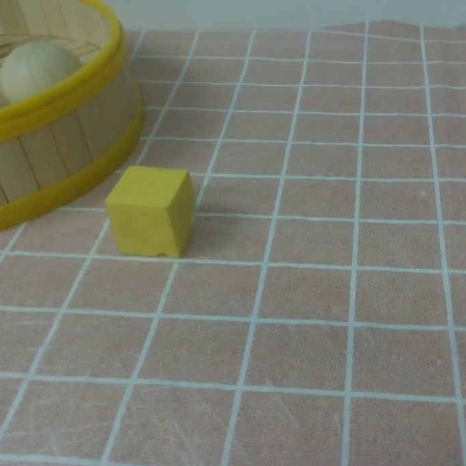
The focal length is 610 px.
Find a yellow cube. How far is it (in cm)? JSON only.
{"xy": [151, 198], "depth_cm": 31.9}
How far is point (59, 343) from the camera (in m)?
0.297
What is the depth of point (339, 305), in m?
0.306
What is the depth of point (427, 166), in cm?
38.9
